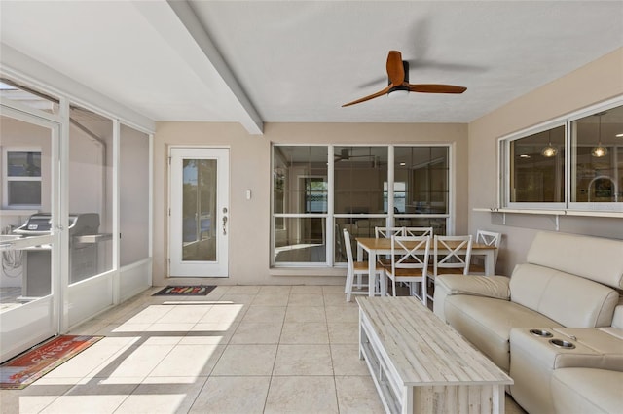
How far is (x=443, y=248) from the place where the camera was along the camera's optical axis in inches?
135

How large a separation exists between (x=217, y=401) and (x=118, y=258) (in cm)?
270

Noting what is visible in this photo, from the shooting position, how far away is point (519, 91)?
314 cm

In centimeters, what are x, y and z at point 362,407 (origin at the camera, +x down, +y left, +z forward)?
(130, -33, 180)

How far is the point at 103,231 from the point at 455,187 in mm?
5012

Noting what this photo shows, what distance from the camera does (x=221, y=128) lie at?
14.4ft

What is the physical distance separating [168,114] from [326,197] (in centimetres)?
266

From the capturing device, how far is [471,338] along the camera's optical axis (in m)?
2.21

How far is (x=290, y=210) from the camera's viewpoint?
4.58m

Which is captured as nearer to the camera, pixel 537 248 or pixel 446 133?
pixel 537 248

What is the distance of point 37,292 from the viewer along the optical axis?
8.42 ft

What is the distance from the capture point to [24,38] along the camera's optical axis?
85.1 inches

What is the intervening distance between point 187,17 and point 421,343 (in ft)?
8.19

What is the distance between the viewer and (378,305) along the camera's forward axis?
2.29m

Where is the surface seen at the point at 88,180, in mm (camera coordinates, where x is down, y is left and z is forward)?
(-307, 2566, 3195)

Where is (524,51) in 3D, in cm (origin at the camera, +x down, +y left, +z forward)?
(-130, -177, 232)

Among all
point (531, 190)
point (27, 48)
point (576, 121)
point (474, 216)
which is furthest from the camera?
point (474, 216)

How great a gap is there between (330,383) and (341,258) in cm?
258

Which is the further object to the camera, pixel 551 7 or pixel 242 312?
pixel 242 312

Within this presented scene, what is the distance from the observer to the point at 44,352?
2441 millimetres

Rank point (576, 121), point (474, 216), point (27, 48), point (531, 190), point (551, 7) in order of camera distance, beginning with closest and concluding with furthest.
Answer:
1. point (551, 7)
2. point (27, 48)
3. point (576, 121)
4. point (531, 190)
5. point (474, 216)

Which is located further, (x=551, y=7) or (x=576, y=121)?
(x=576, y=121)

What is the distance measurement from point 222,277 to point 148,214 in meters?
1.51
